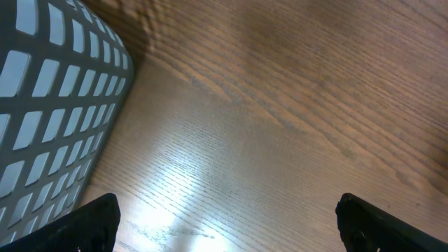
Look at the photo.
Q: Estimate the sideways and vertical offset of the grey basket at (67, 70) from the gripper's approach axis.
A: left 10.8 cm / up 3.9 cm
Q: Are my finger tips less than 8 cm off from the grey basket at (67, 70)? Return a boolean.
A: false
